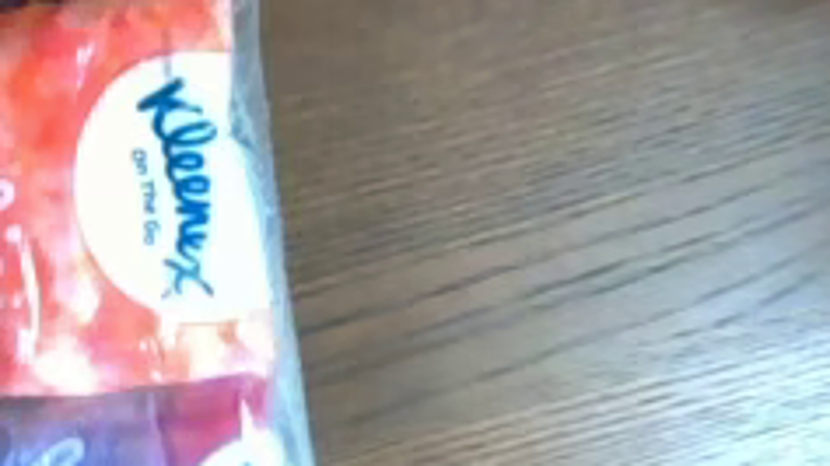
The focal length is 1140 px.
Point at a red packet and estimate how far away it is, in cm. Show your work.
Pixel: (103, 166)
Endpoints: (78, 3), (124, 386)
Size in the image = sqrt((124 - 78)^2 + (386 - 3)^2) = 386 px
Actual size: about 5.2 cm
Depth = focal length * actual size / size in the image = 1140 * 5.2 / 386 = 15.4 cm
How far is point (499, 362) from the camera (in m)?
0.234
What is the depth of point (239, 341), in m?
0.160
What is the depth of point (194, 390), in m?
0.159
